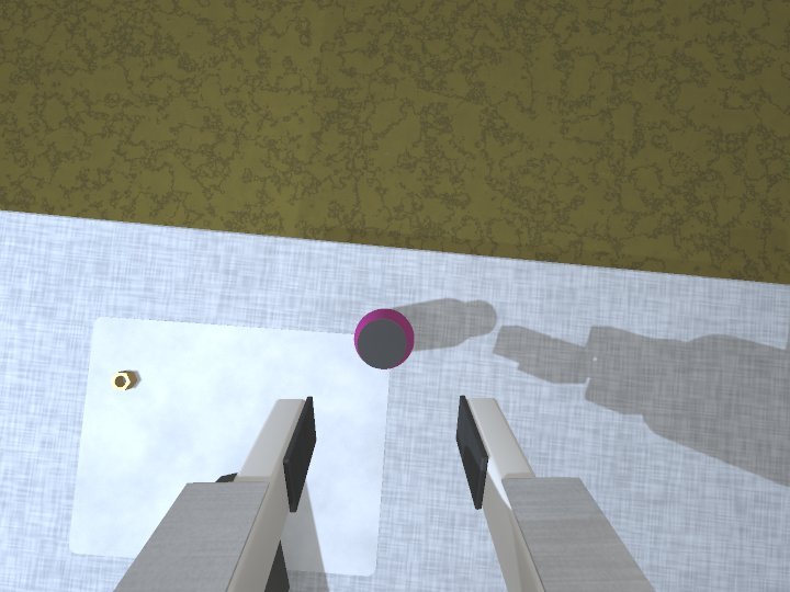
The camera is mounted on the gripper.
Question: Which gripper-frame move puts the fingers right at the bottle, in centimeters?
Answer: 0.1 centimetres left, 0.2 centimetres up, 6.6 centimetres forward

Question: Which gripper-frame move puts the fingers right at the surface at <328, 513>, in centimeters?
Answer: 5.6 centimetres left, 19.8 centimetres down, 10.5 centimetres forward

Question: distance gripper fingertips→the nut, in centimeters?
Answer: around 30.6 centimetres

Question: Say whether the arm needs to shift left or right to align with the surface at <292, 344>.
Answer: left

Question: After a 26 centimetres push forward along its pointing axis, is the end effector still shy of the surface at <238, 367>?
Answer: no

